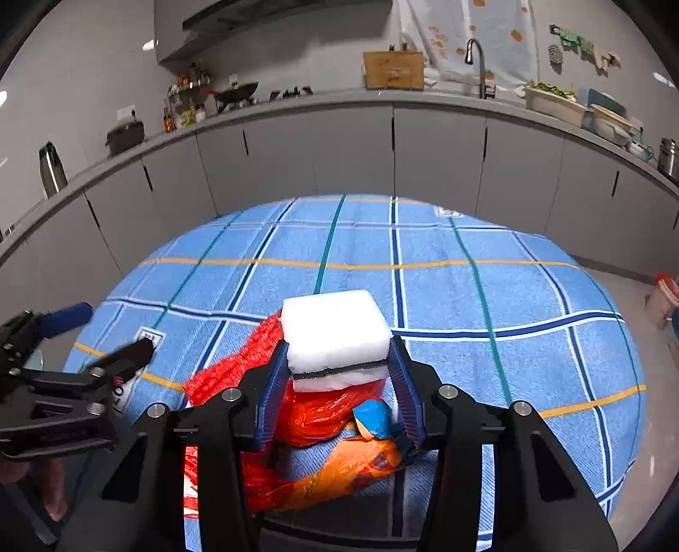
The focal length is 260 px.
(1) In terms of depth, which comes first from the camera: the surface at (339,453) or the surface at (493,198)?
Solution: The surface at (339,453).
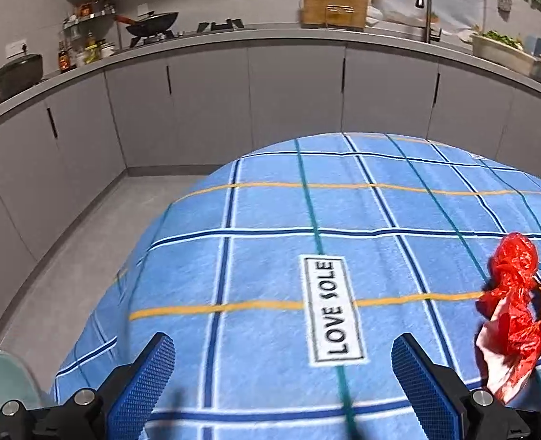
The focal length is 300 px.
(2) In terms of depth, which comes first from the camera: the surface at (260,257) or the surface at (343,143)?
Solution: The surface at (260,257).
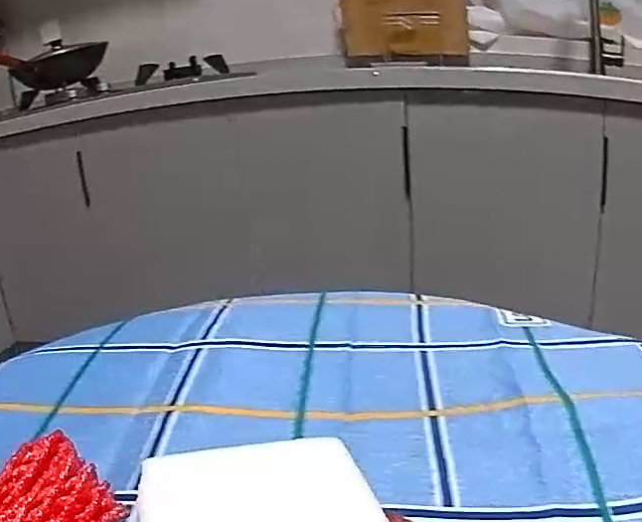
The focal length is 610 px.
(3) In terms of depth, which comes first from the camera: the surface at (245,118) or the surface at (496,467)?
Solution: The surface at (496,467).
